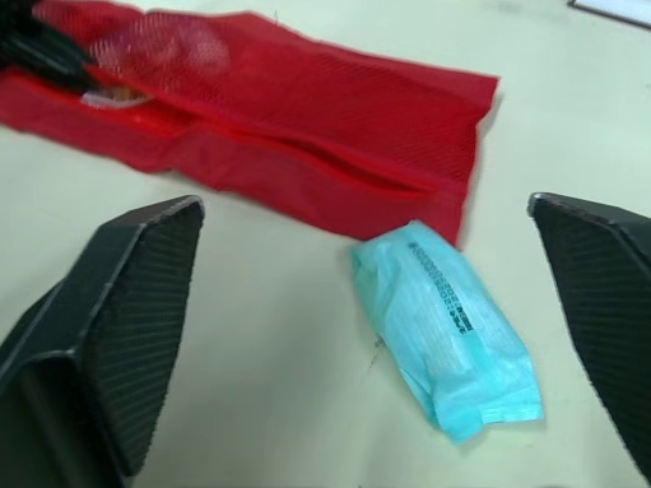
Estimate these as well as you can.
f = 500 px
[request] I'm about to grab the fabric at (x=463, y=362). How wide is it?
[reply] ~4.6 cm.
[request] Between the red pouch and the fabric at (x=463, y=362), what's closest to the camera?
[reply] The fabric.
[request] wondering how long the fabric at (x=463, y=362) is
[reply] ~8.7 cm.
